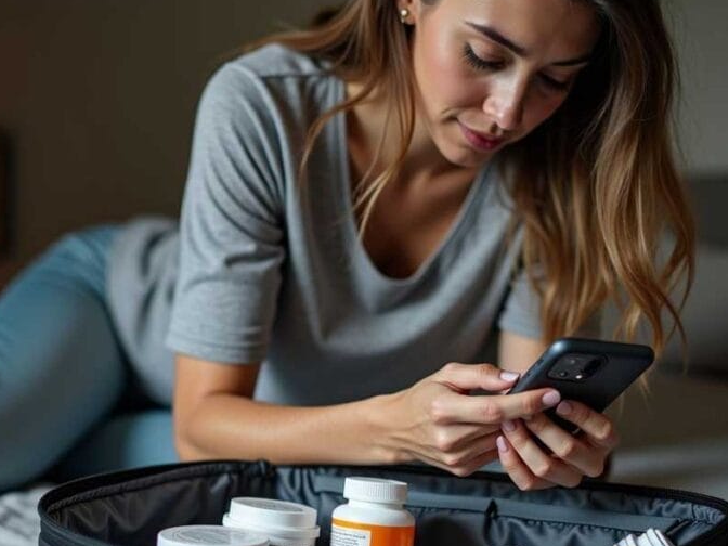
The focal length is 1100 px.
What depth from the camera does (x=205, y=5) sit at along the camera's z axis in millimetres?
2718

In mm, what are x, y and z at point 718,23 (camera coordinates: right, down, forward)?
(709, -500, 2255)

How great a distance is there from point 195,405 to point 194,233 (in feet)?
0.63

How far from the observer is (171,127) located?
2.79m

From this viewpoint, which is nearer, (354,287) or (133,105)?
(354,287)

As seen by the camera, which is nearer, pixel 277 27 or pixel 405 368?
pixel 405 368

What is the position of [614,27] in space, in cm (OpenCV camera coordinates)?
(23, -23, 105)

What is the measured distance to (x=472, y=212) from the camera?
1333mm

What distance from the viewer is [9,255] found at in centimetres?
302

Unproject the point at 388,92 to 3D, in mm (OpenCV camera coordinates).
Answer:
(27, -199, 1219)

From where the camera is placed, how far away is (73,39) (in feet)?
9.52

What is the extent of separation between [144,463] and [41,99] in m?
1.79

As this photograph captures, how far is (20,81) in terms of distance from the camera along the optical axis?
298cm

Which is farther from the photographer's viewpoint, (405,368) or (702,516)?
(405,368)

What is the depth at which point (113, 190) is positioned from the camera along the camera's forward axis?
287 centimetres

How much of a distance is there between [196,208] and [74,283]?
1.39 ft

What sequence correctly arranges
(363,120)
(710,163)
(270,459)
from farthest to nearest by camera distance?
1. (710,163)
2. (363,120)
3. (270,459)

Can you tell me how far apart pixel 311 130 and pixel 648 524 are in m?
0.55

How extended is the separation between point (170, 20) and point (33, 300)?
1412 millimetres

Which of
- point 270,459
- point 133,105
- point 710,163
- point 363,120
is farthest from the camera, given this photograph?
point 133,105

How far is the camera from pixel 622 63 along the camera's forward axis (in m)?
1.11

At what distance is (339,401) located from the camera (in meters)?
1.35

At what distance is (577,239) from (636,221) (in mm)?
113
